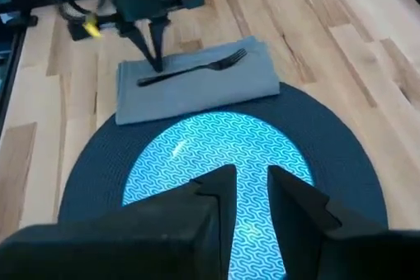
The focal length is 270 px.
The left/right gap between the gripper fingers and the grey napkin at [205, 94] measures 0.04 m left.
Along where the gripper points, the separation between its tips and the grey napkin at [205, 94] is 0.29 m.
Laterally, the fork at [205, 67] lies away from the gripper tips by 0.05 m left.
